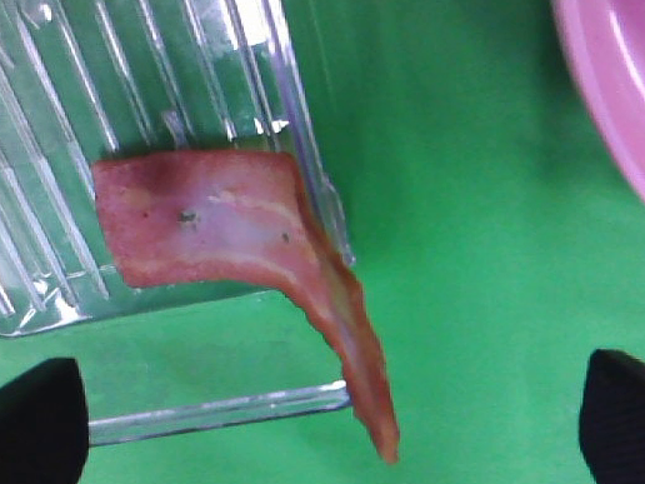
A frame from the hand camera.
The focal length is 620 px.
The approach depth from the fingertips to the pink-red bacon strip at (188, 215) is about 6.6 cm.
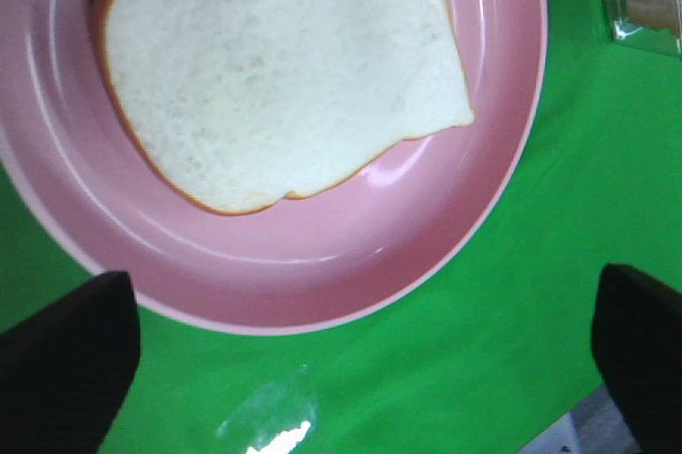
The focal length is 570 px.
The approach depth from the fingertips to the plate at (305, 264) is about 10.7 cm.
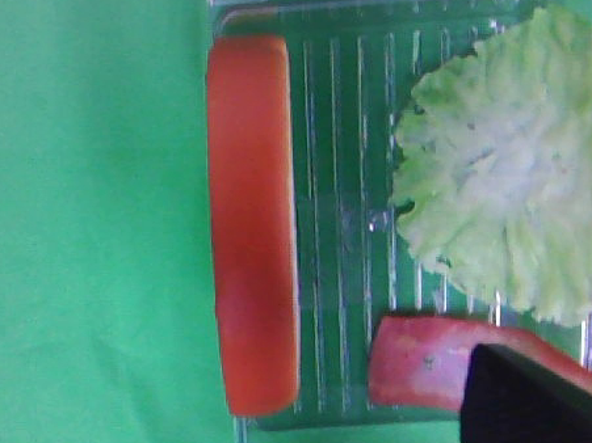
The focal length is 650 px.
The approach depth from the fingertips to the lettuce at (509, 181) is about 15.7 cm.
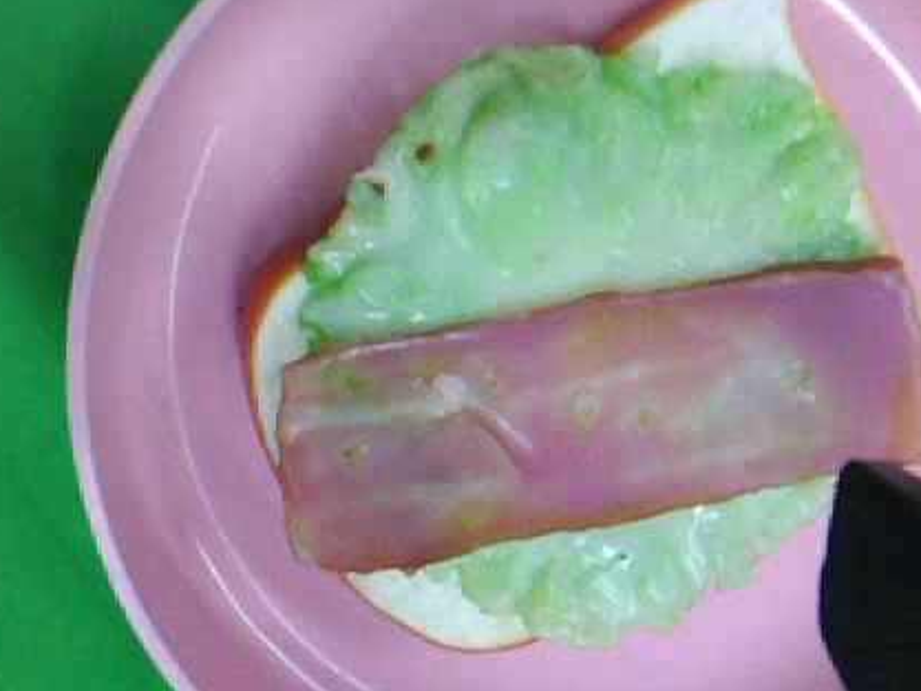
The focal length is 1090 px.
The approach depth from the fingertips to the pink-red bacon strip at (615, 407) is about 8.1 cm.
